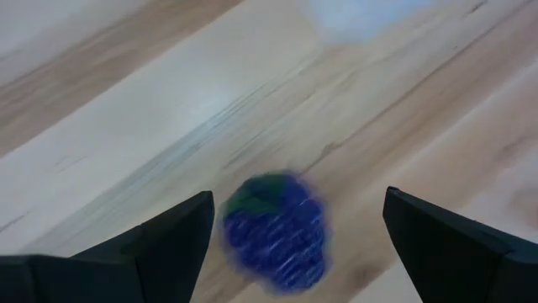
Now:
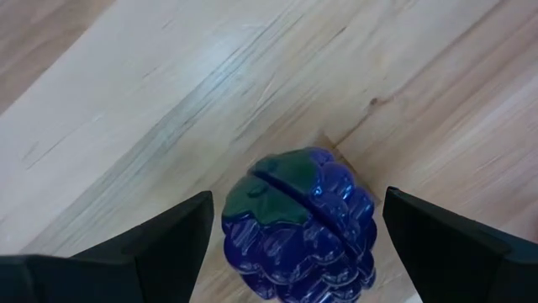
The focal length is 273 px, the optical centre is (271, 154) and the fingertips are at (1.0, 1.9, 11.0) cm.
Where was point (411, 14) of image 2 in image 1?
[358, 88]
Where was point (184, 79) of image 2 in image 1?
[192, 118]
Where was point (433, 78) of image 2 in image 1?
[373, 131]
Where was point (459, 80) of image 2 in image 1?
[392, 133]
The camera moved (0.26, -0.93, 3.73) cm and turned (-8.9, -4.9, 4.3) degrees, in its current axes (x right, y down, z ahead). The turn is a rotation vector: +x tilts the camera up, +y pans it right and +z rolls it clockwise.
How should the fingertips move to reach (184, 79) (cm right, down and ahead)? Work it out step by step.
Same point in image 1: (192, 118)
Lens distortion: small
Without the rotation = (192, 118) rotated by (8.9, 4.9, -4.3) degrees = (211, 80)
Shift in x = 211 - 184 = 27 px
Pixels from centre = 211 - 271 = -60 px
Depth = (focal length * move right - pixels from centre * move ahead) / shift = (273 * 0.26 - (-60) * 3.73) / 27 = (70.98 - (-223.8)) / 27 = 294.78 / 27 = 10.9 cm
Right of the camera = (x - centre x) * depth / focal length = (184 - 271) * 10.9 / 273 = -3.5 cm
Down from the camera = (y - centre y) * depth / focal length = (79 - 154) * 10.9 / 273 = -3.0 cm
From the fingertips = (right, down, depth) - fingertips = (-3.5, -3.0, 10.9) - (1.0, 1.9, 11.0) = (-4.5, -4.9, -0.1) cm
If I closed now, would that point be between the fingertips? no
